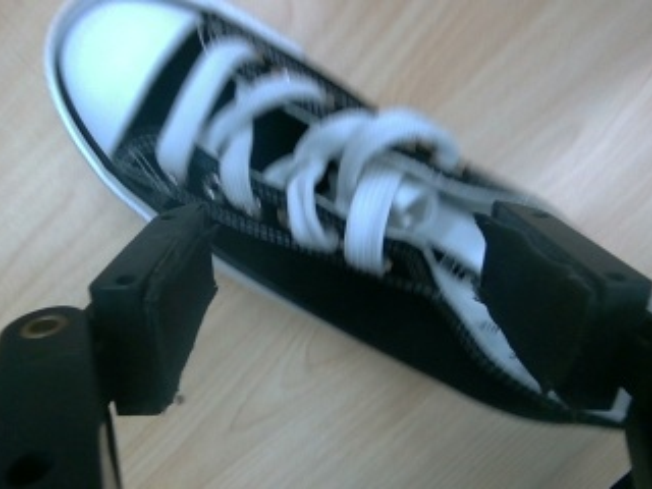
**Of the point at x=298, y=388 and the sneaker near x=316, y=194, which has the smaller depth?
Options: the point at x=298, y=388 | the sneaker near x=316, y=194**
the sneaker near x=316, y=194

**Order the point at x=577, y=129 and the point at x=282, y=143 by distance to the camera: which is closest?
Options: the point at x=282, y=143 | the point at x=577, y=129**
the point at x=282, y=143

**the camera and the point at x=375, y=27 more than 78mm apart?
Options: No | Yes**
Yes

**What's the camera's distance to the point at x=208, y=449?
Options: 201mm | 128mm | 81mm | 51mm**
201mm

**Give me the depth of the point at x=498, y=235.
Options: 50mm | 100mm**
100mm

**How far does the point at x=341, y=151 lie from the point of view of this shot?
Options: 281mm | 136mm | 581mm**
136mm

